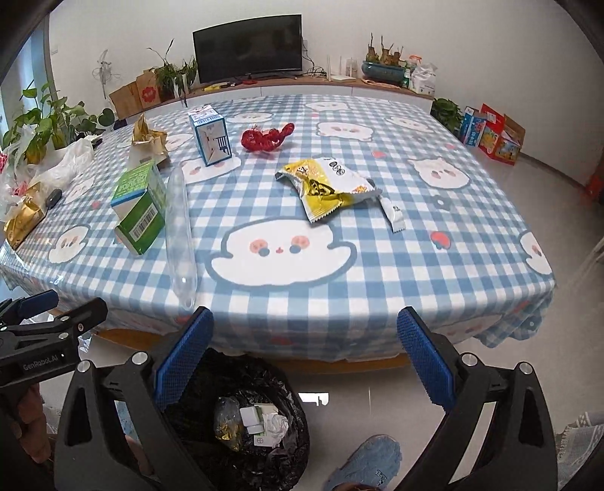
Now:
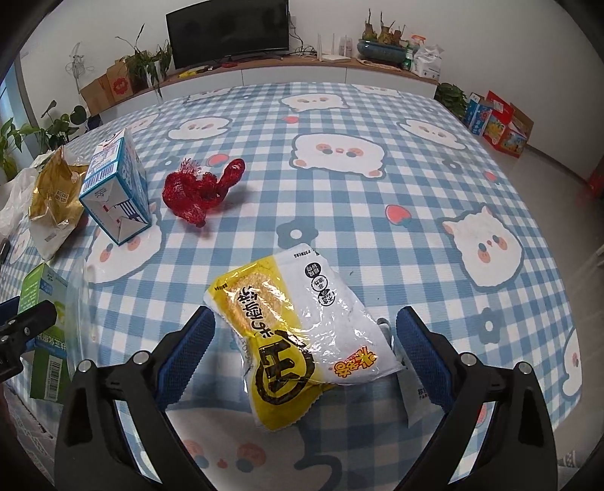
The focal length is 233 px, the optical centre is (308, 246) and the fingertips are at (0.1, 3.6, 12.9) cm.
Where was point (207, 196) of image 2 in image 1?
[272, 140]
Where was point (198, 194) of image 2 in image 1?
[266, 139]
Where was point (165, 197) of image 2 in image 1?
[243, 142]
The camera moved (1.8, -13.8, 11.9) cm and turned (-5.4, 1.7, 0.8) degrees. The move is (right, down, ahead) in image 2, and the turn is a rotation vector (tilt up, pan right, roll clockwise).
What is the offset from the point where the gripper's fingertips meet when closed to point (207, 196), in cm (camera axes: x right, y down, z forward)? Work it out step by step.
In image 1: (272, 140)
Lens distortion: too large to triangulate
Estimated depth: about 16.7 cm
Right of the camera: about -7.8 cm
Down from the camera: about -3.9 cm
From the fingertips = (right, down, depth) - fingertips = (-7.8, -3.9, 16.7) - (0.1, 3.6, 12.9) = (-7.9, -7.5, 3.8) cm
Between the fingers? no
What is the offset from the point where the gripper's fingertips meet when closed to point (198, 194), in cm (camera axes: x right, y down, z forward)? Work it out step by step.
In image 1: (266, 139)
Lens distortion: too large to triangulate
Estimated depth: about 16.9 cm
Right of the camera: about -8.8 cm
Down from the camera: about -4.1 cm
From the fingertips = (right, down, depth) - fingertips = (-8.8, -4.1, 16.9) - (0.1, 3.6, 12.9) = (-8.9, -7.7, 4.0) cm
Between the fingers? no
